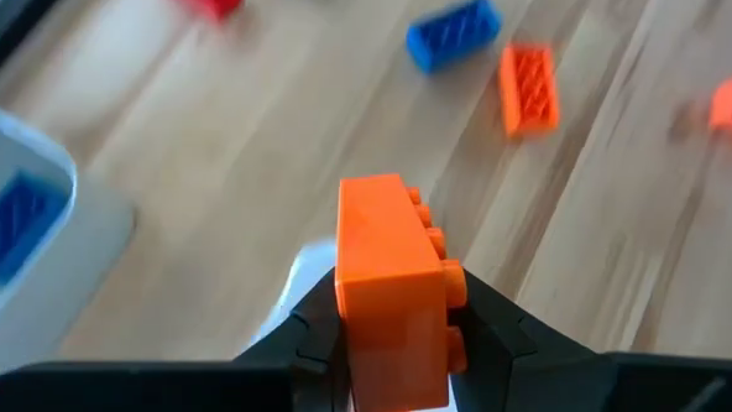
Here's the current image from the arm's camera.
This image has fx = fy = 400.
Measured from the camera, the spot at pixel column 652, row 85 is 328 millimeters away.
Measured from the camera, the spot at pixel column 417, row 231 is 91 millimeters away.
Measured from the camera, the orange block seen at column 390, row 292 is 74 millimeters away.
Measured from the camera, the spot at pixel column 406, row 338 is 75 millimeters away.
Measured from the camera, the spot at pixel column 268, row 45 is 309 millimeters away.
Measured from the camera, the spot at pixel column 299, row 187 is 287 millimeters away.
